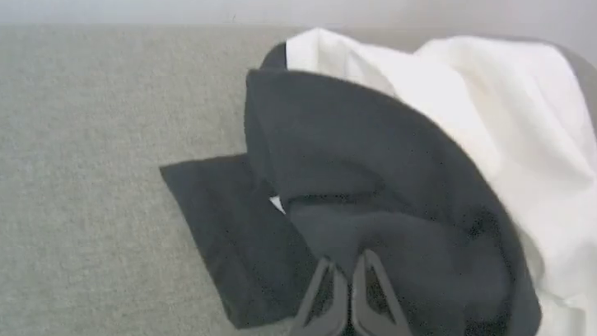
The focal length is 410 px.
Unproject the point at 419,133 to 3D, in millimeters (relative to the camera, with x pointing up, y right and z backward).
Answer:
(13, 45, -151)

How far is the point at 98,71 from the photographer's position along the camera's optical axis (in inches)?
10.91

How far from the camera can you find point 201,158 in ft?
0.776

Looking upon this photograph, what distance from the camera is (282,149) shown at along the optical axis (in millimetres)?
177

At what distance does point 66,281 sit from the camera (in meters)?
0.180

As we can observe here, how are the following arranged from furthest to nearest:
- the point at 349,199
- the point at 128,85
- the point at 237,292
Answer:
the point at 128,85 → the point at 237,292 → the point at 349,199

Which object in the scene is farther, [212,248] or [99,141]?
[99,141]

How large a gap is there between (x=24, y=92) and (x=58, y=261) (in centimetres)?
11.8

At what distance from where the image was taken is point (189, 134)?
0.248 meters

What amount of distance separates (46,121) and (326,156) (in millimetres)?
164

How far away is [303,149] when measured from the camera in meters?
0.171

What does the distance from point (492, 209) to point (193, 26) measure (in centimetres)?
27.5

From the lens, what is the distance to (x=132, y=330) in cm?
17.1

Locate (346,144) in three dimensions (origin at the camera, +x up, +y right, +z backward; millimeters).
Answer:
(9, 19, -162)

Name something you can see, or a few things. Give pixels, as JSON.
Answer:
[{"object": "garment", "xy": [548, 165]}]

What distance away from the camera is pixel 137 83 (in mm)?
273

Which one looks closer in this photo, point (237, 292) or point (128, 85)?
point (237, 292)

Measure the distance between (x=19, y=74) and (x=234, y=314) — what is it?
197 mm
